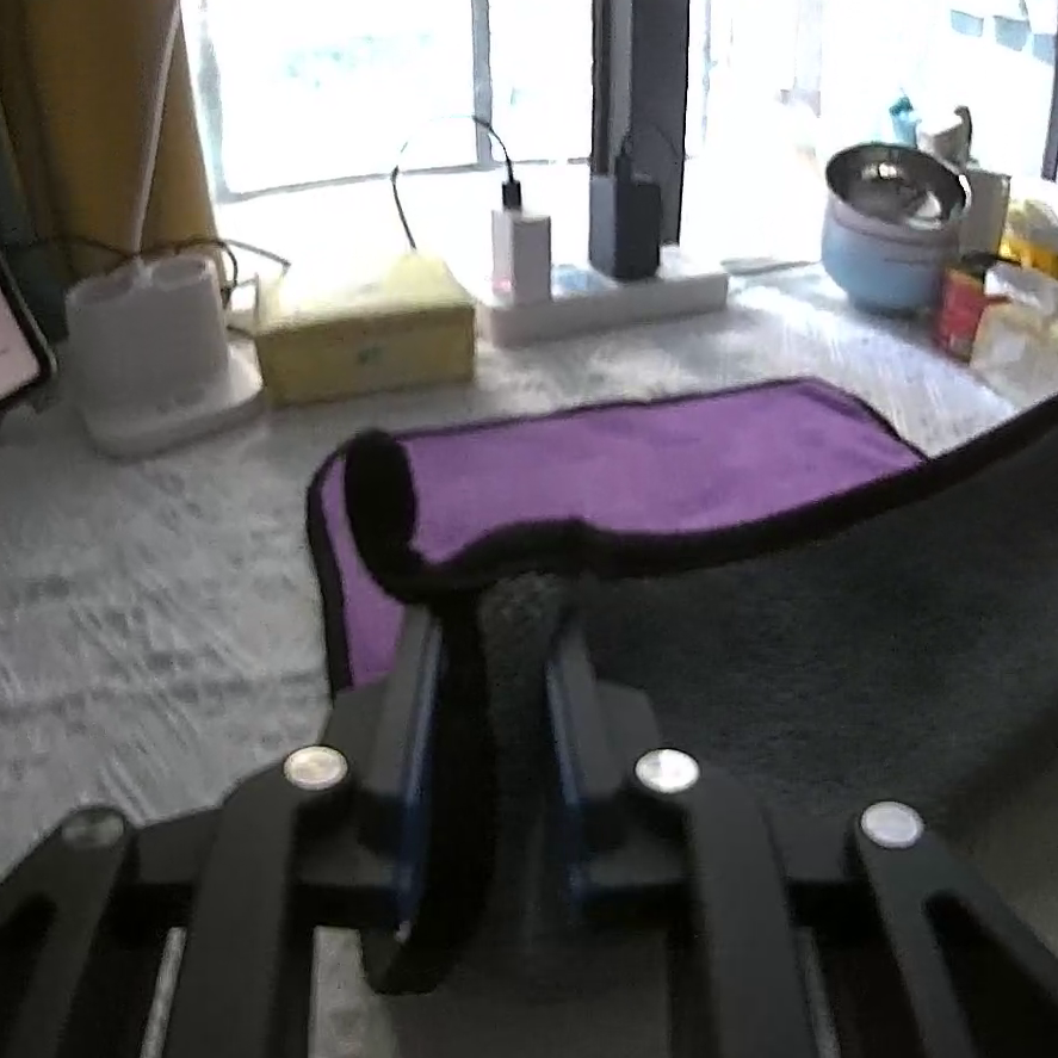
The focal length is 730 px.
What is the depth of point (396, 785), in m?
0.076
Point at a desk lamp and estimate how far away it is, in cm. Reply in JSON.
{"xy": [154, 371], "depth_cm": 38.3}
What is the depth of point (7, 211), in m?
0.381
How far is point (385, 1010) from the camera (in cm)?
14.2
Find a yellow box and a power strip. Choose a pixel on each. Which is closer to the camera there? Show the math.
Yellow box: at (400, 327), depth: about 38.8 cm
Power strip: at (585, 301), depth: about 47.1 cm
Depths: 38.8 < 47.1
Answer: yellow box
